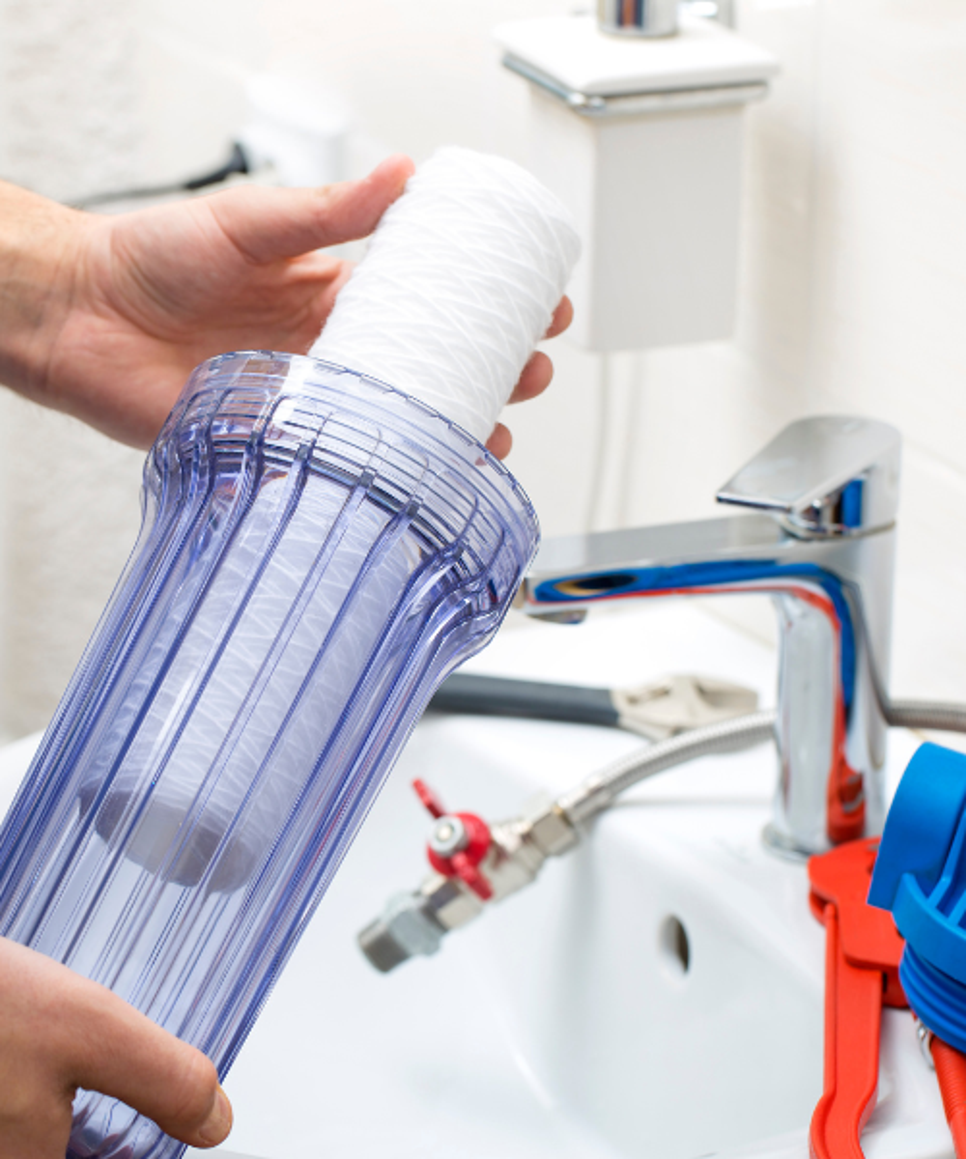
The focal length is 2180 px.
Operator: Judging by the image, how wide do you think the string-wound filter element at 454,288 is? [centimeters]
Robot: 6.3
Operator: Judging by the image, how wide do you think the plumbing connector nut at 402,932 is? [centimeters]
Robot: 2.3
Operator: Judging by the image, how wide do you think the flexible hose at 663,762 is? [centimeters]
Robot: 1.1
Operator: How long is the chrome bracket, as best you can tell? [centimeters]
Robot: 10.7
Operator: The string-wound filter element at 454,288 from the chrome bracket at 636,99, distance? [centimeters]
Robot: 22.8
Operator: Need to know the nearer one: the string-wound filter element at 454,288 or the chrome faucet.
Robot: string-wound filter element
